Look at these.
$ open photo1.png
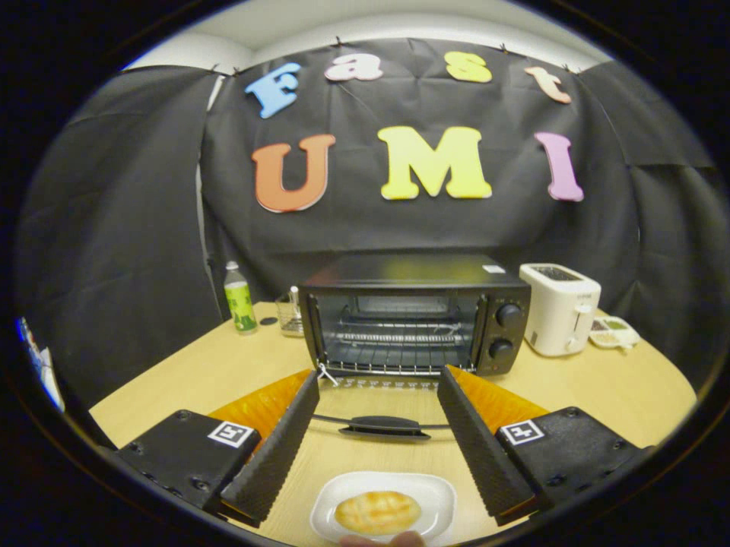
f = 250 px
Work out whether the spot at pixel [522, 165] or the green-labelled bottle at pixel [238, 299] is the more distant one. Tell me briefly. The spot at pixel [522, 165], it's more distant.
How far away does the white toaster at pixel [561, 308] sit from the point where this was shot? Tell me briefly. About 32.2 cm.
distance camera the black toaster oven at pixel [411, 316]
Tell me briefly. It's 54.2 cm away.
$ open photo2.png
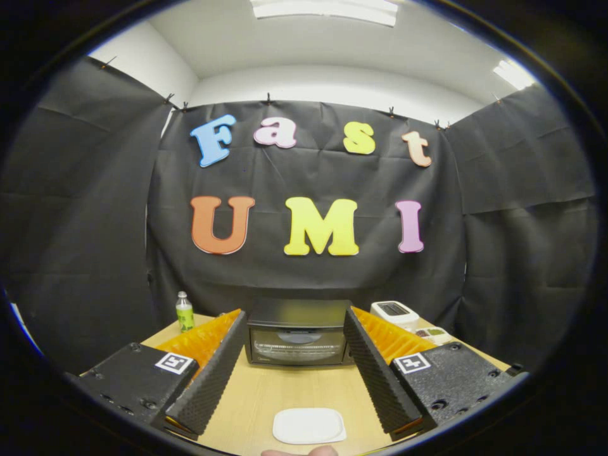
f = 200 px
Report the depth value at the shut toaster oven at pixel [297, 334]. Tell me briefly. Roughly 44.5 cm from the viewpoint.
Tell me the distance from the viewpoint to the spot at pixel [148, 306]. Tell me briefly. 69.5 cm, roughly.
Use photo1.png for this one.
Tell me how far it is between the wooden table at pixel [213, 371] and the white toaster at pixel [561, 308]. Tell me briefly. 68.2 cm or so.
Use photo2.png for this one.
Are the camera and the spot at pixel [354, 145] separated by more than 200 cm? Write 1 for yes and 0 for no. 0
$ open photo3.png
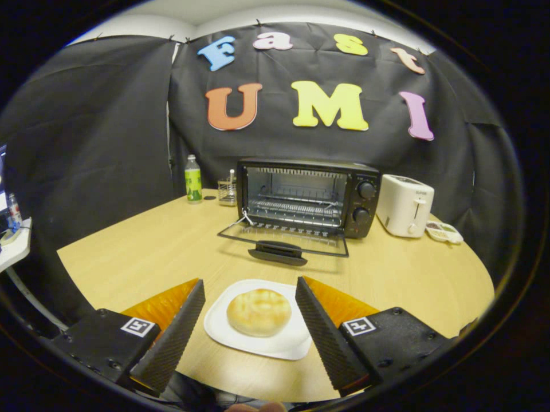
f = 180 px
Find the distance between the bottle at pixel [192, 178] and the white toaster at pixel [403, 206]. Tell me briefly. Around 68.4 cm.
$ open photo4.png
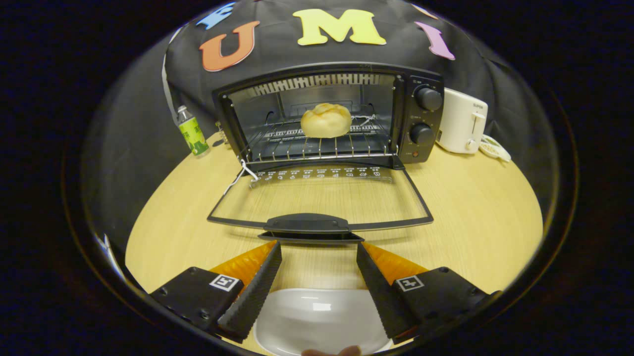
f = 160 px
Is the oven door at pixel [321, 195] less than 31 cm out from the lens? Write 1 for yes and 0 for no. 1
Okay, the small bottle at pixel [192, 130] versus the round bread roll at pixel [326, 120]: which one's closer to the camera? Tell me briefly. The round bread roll is nearer the lens.
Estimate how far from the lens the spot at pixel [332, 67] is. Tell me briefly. The depth is 15.0 cm.
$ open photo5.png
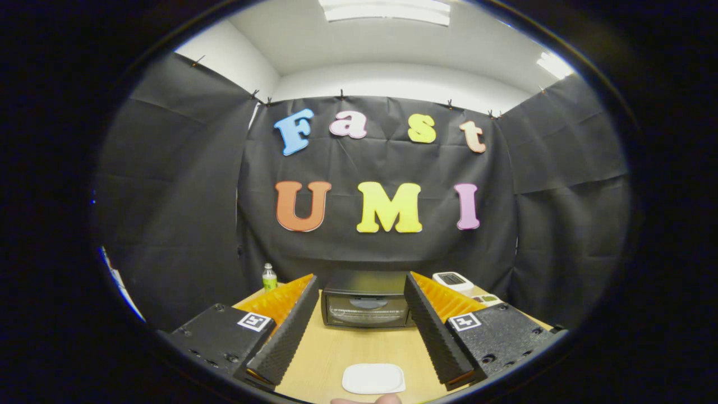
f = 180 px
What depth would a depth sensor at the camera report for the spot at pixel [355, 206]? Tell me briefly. Roughly 93.8 cm.
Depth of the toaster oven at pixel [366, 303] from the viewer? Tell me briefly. It's 45.4 cm away.
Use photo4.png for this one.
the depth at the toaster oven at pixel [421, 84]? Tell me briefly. Looks like 13.9 cm.
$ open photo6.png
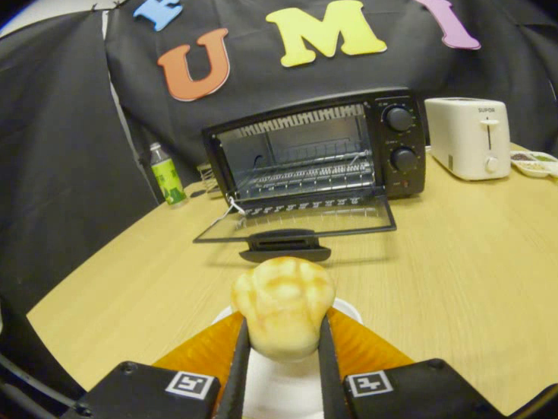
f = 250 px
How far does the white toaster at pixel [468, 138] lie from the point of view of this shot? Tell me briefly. I'd say 30.5 cm.
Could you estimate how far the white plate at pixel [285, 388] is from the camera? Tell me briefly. I'd say 13.5 cm.
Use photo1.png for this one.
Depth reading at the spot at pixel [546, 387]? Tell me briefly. Approximately 27.5 cm.
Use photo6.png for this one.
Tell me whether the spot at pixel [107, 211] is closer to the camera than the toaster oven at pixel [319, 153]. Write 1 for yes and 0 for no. 0
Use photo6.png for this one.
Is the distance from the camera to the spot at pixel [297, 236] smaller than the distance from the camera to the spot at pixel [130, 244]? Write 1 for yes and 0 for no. 1
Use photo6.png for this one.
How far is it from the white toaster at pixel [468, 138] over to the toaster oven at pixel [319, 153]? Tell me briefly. About 34.5 cm apart.
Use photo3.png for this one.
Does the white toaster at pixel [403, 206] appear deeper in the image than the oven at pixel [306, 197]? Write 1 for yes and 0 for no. 0
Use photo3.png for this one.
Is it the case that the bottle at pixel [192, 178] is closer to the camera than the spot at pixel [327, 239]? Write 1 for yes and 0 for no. 0
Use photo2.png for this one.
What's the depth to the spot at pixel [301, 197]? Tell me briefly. About 95.6 cm from the camera.
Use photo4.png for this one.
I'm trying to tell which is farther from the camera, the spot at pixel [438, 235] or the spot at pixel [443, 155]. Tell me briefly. It's the spot at pixel [443, 155].
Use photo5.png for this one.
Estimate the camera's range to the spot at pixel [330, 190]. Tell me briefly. It's roughly 94.5 cm from the lens.
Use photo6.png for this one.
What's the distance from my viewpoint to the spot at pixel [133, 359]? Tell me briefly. Around 17.8 cm.
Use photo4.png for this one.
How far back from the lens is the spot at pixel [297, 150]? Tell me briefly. It's 27.5 cm away.
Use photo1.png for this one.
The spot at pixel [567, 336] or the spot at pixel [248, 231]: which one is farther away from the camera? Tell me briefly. The spot at pixel [248, 231] is farther.
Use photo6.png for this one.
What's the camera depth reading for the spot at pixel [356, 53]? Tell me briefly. Maybe 58.4 cm.
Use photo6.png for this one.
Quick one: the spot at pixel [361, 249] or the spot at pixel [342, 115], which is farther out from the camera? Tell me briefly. It's the spot at pixel [342, 115].
